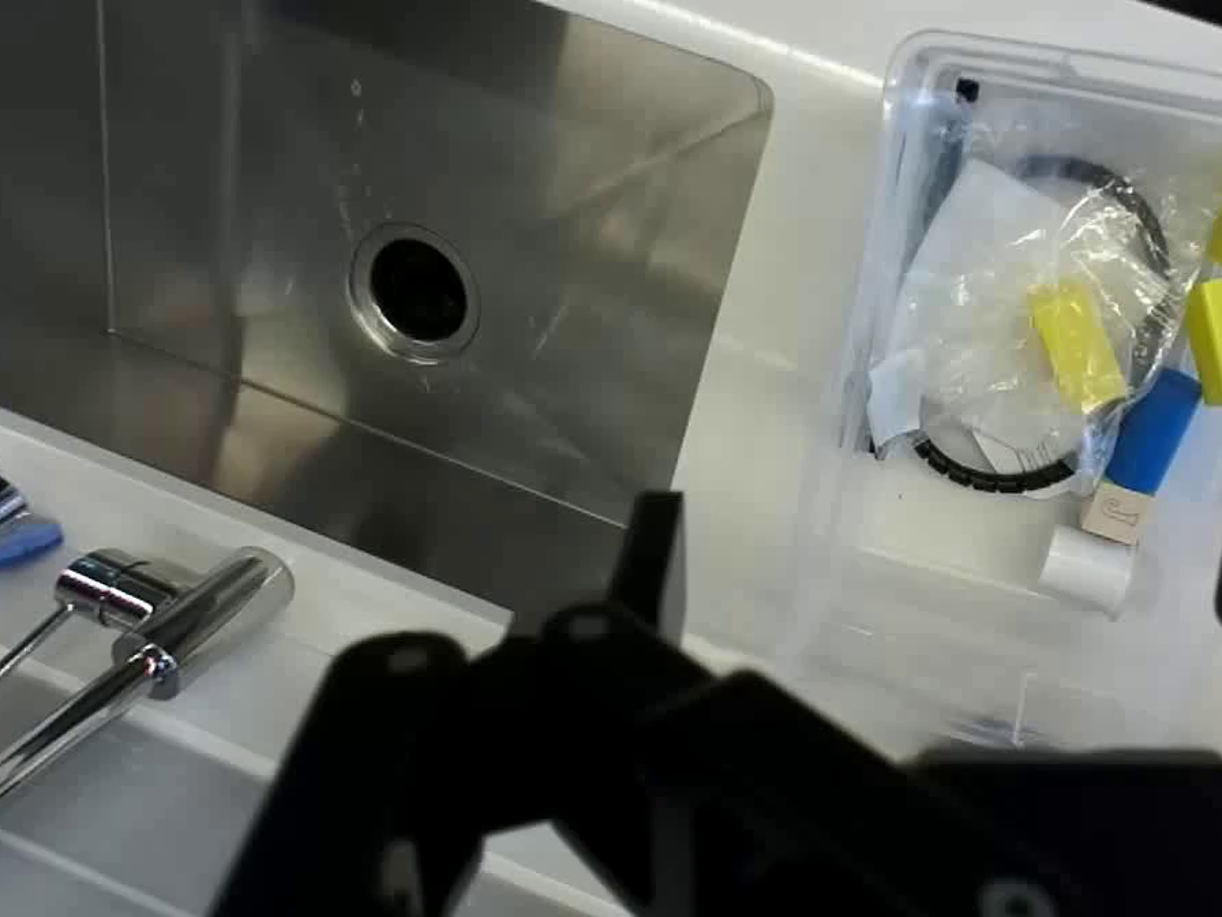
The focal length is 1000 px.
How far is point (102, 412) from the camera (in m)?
0.83
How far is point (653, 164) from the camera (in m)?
0.73
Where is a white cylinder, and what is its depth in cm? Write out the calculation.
Location: (1089, 568)
Edge pixels: (1046, 555), (1131, 585)
Size in pixels = sqrt((1131 - 1046)^2 + (585 - 555)^2) = 90 px
Real size: about 4.6 cm
Distance = focal length * real size / size in pixels = 1000 * 4.6 / 90 = 51.1 cm
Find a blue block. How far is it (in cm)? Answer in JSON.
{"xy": [1154, 429], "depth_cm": 50.8}
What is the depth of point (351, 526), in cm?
79.3
